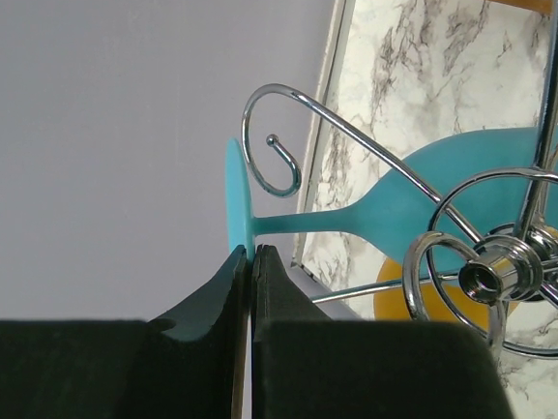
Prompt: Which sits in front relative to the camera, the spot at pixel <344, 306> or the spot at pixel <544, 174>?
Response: The spot at pixel <544, 174>.

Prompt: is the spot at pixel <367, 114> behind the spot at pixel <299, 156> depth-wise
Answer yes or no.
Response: No.

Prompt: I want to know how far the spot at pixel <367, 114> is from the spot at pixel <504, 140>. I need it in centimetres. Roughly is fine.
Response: Approx. 40 centimetres.

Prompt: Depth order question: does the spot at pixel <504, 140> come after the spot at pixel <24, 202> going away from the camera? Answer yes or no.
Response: No.

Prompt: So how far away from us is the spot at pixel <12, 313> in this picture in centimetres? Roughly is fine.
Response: Approx. 49 centimetres.

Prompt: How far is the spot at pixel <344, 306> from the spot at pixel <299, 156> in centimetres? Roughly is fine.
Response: Approx. 28 centimetres.

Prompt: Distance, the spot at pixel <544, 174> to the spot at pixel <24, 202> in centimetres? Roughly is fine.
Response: Approx. 50 centimetres.

